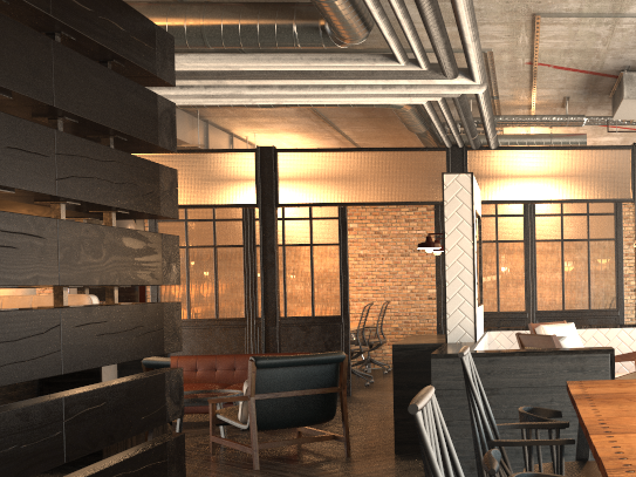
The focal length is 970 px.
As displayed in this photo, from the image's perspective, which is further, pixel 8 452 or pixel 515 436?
pixel 515 436

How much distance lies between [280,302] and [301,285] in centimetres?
31

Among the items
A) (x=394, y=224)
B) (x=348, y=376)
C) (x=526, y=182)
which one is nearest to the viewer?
(x=526, y=182)

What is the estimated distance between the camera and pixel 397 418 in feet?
24.5

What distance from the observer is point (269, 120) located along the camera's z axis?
37.2 ft

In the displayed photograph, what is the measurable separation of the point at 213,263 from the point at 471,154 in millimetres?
3360

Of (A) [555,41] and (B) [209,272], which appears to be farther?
(B) [209,272]

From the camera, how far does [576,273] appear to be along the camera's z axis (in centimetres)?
1117

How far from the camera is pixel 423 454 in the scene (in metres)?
1.97

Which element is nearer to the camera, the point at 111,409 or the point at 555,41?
the point at 111,409

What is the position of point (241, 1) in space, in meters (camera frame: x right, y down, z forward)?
(-0.44, -1.50, 6.76)

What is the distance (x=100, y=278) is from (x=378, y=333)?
10469 mm

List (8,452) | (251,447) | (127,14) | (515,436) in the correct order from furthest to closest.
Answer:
(251,447), (515,436), (127,14), (8,452)

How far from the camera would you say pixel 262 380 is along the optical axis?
7308 millimetres

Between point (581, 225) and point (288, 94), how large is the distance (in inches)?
187

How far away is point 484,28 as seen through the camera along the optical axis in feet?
23.2

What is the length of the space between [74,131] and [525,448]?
9.41 feet

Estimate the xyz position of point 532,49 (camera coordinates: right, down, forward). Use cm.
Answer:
(164, -149, 763)

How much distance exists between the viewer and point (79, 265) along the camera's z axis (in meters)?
4.92

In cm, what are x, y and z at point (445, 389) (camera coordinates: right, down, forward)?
(79, 96, 623)

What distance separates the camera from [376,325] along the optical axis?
47.0ft

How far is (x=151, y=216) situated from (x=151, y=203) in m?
0.17

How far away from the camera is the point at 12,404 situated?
174 inches
